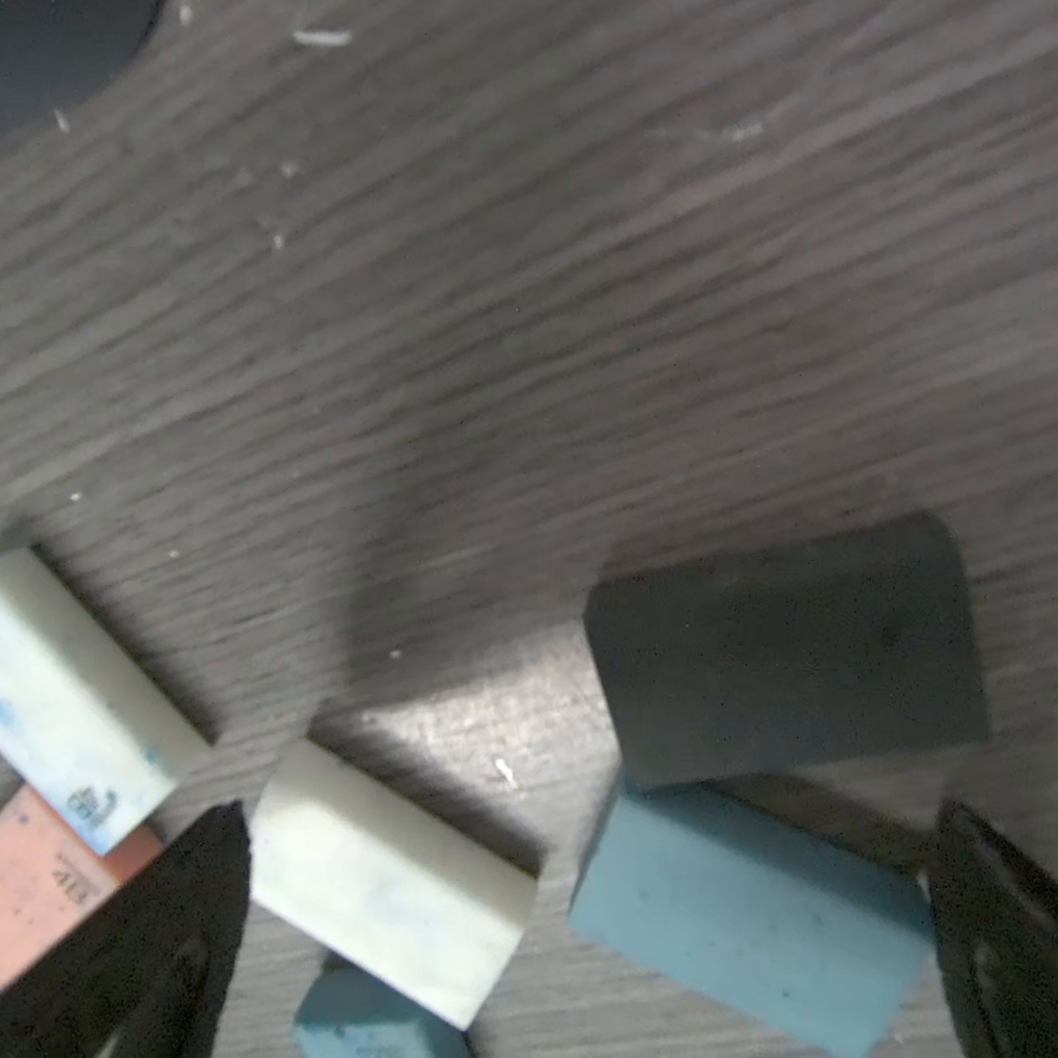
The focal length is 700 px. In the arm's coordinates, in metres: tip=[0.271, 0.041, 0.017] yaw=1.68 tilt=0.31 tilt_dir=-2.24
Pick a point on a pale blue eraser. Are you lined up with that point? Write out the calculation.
Pale blue eraser: pixel (741, 914)
Where the gripper would land: (610, 829)
Error right in the picture ≈ 0.018 m
Error up in the picture ≈ -0.009 m
Picture right, in the arm's axes = (cos(yaw), sin(yaw)) = (cos(1.68), sin(1.68)) = (-0.109, 0.994)
Picture up, in the arm's axes = (-sin(yaw), cos(yaw)) = (-0.994, -0.109)
Move = error right * picture right + error up * picture up = 0.018 * (-0.109, 0.994) + (-0.009) * (-0.994, -0.109) = (0.007, 0.019) m
New position = tip + move = (0.271, 0.041) + (0.007, 0.019) = (0.278, 0.060) m
Distance to move = sqrt(0.007^2 + 0.019^2) = 0.02025 m
Lined up (within 0.02 m)? 0.02025 >= 0.02, so no
